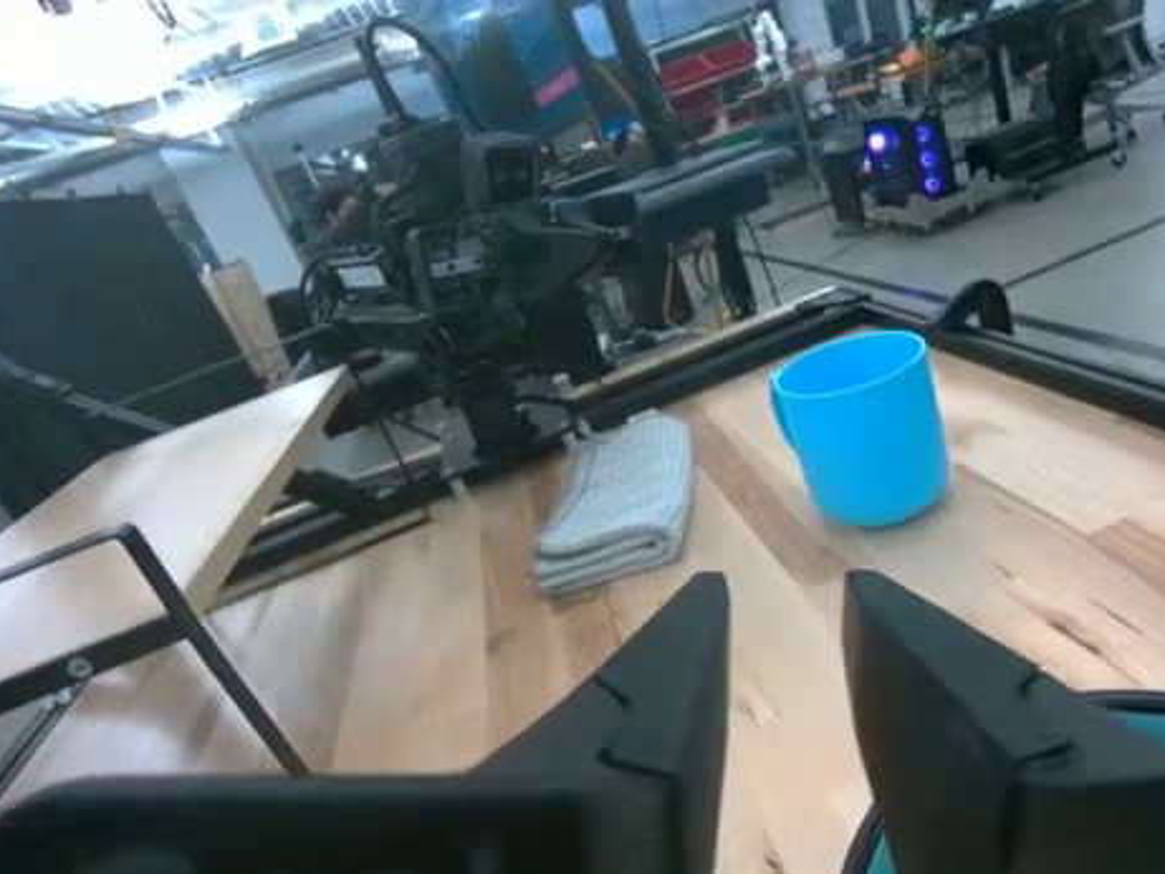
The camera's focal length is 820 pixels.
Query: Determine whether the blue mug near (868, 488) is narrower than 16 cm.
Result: Yes.
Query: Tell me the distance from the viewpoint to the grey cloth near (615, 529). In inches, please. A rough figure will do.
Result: 20 in.
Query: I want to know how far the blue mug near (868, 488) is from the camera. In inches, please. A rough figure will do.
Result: 18 in.
